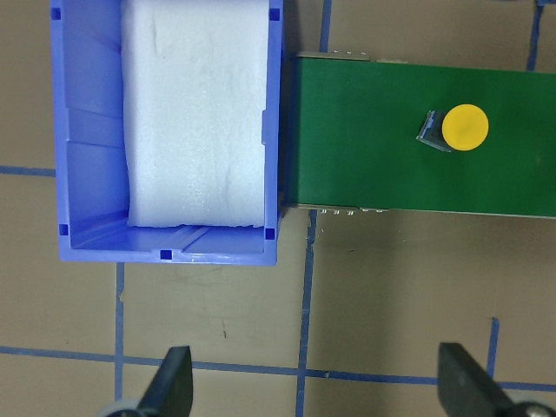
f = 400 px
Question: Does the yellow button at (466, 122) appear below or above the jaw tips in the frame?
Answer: In the frame, the yellow button at (466, 122) is above the jaw tips.

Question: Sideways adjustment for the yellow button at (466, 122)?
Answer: Probably 16.7cm to the right.

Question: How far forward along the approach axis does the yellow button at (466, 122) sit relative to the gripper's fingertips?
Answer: Approx. 24.1cm.

